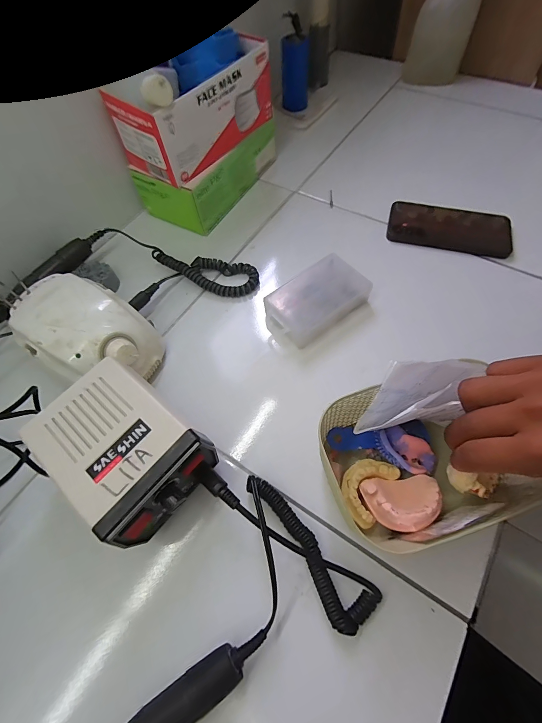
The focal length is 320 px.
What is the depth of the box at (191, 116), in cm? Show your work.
Edge pixels: (104, 107), (268, 45)
True size across the view ≈ 23.3 cm
Apparent size = sqrt((268 - 104)^2 + (107 - 45)^2) = 175 px
Distance = focal length * true size / apparent size = 320 * 23.3 / 175 = 42.6 cm
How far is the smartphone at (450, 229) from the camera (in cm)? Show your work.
Edge pixels: (387, 221), (512, 239)
True size across the view ≈ 18.2 cm
Apparent size = sqrt((512 - 387)^2 + (239 - 221)^2) = 126 px
Distance = focal length * true size / apparent size = 320 * 18.2 / 126 = 46.2 cm
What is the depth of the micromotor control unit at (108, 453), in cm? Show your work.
Edge pixels: (60, 395), (174, 511)
True size across the view ≈ 14.3 cm
Apparent size = sqrt((174 - 60)^2 + (511 - 395)^2) = 163 px
Distance = focal length * true size / apparent size = 320 * 14.3 / 163 = 28.1 cm
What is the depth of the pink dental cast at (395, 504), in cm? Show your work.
Edge pixels: (362, 500), (441, 500)
True size across the view ≈ 6.7 cm
Apparent size = 441 - 362 = 79 px
Distance = focal length * true size / apparent size = 320 * 6.7 / 79 = 27.1 cm
